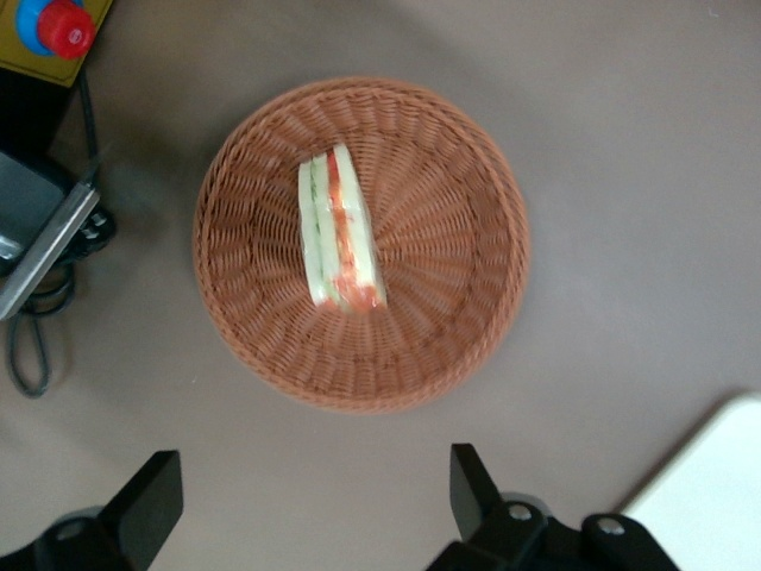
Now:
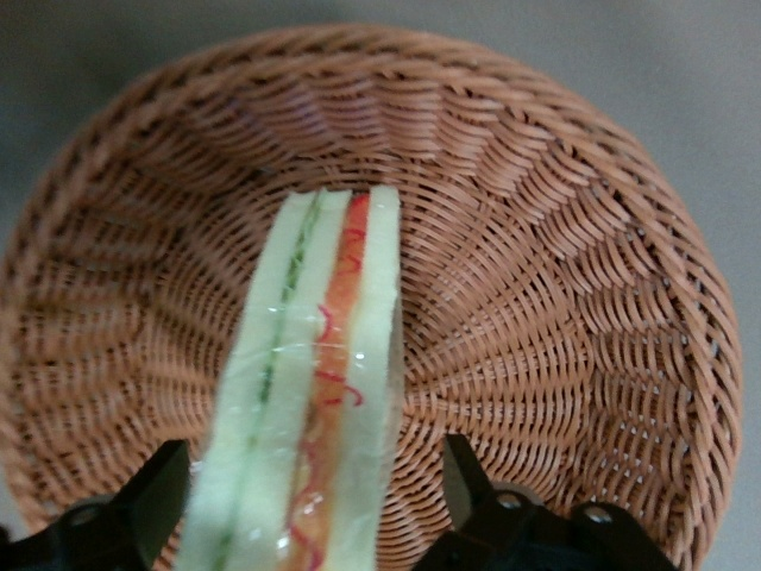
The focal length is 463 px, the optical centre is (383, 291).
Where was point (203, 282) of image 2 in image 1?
[275, 222]
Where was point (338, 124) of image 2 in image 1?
[311, 127]
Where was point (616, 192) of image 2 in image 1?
[430, 113]
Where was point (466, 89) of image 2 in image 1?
[355, 94]
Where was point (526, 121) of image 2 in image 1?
[382, 98]
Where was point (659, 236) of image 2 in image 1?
[453, 124]
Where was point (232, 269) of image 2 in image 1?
[286, 211]
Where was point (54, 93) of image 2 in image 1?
[182, 159]
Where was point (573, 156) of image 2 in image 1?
[406, 104]
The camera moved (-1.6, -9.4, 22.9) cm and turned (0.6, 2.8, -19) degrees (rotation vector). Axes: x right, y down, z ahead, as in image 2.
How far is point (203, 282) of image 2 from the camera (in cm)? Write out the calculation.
Match in image 1: (275, 222)
Lens distortion: small
Without the rotation = (275, 222) rotated by (-0.6, -2.8, 19) degrees = (279, 191)
Disparity in y = 191 - 282 = -91 px
Pixels from centre = 191 - 291 = -100 px
Depth = (focal length * move down - pixels from centre * move ahead) / disparity = (463 * (-9.4) - (-100) * 22.9) / (-91) = (-4352.2 - (-2290)) / (-91) = -2062.2 / (-91) = 22.7 cm
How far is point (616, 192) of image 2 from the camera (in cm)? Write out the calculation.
Match in image 1: (430, 113)
Lens distortion: small
Without the rotation = (430, 113) rotated by (-0.6, -2.8, 19) degrees = (461, 141)
Disparity in x = 461 - 616 = -155 px
Pixels from centre = 461 - 383 = 78 px
Depth = (focal length * move right - pixels from centre * move ahead) / disparity = (463 * (-1.6) - 78 * 22.9) / (-155) = (-740.8 - 1786.2) / (-155) = -2527 / (-155) = 16.3 cm
